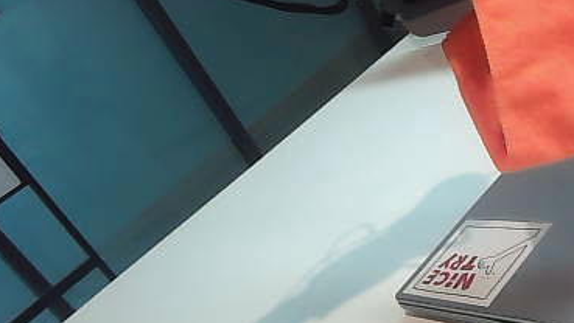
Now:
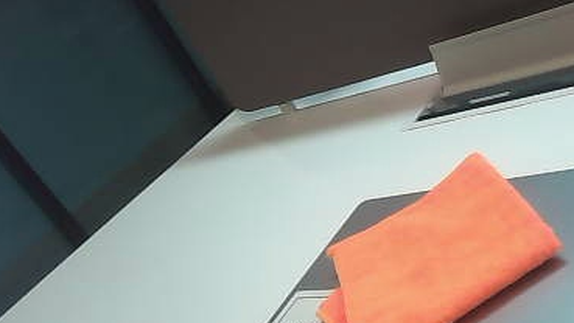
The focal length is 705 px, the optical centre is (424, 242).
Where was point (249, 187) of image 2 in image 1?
[420, 112]
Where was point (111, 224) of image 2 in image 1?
[288, 140]
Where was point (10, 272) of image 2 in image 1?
[191, 179]
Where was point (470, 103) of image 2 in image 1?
out of view
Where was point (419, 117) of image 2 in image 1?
out of view
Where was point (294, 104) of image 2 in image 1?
hidden
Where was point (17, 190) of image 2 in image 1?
[201, 104]
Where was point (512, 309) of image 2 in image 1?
out of view
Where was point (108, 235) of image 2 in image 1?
[285, 150]
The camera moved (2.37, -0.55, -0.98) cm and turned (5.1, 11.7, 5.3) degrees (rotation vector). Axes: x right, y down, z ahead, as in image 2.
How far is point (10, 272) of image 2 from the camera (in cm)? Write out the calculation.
Same point in image 1: (191, 179)
Lens distortion: small
Corrected for the turn = (191, 179) rotated by (-5.1, -11.7, -5.3) degrees = (16, 270)
Shift in x = 16 − 10 = 6 px, too small to triangulate
Estimated depth ≈ 298.7 cm
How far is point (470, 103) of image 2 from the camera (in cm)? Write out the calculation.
Same point in image 1: out of view, so can't triangulate
Estimated depth ≈ 83.0 cm
